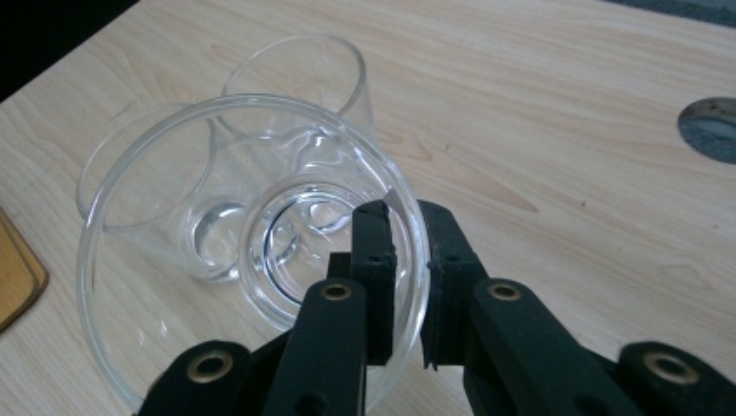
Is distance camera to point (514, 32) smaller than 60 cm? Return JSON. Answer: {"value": true}
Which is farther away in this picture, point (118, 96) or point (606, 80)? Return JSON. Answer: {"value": "point (118, 96)"}
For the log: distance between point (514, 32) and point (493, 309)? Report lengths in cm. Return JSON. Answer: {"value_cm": 28.2}
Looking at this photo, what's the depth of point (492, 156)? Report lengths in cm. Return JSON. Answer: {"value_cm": 23.6}
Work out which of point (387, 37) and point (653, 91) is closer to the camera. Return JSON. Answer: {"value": "point (653, 91)"}
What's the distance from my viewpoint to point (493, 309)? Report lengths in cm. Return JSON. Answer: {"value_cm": 6.6}
